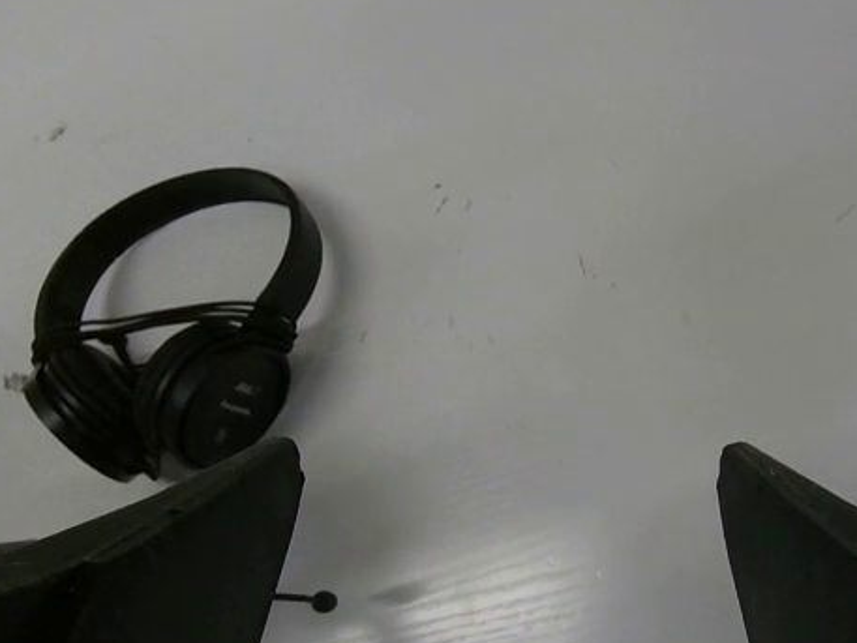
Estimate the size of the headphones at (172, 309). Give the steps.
Actual size: about 16.9 cm
Opposite edges: (126, 480), (210, 171)
Apparent size = sqrt((210 - 126)^2 + (480 - 171)^2) = 320 px
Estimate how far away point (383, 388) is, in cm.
36.1
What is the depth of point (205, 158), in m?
0.428
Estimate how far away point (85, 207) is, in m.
0.438
